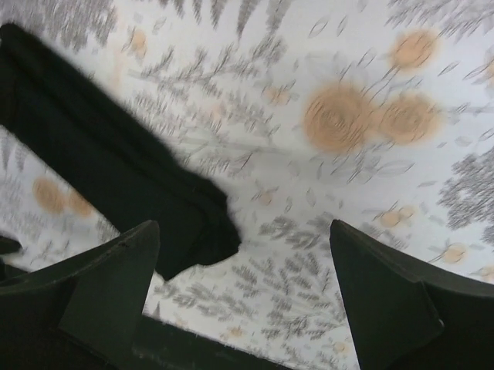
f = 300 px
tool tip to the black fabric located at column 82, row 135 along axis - 12 centimeters
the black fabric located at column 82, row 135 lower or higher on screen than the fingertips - higher
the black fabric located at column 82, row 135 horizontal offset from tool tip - left by 14 centimeters
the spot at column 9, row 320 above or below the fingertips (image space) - below
